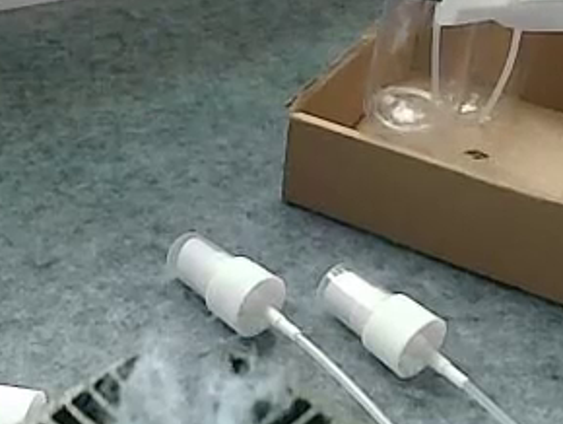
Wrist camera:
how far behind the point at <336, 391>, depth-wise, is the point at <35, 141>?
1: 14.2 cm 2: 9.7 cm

2

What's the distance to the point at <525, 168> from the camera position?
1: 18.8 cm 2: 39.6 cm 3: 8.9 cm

2

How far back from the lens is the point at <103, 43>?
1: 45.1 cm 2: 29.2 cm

1

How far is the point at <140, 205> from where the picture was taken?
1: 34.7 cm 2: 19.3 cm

1

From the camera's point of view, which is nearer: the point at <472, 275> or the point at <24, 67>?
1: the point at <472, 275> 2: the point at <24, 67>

1

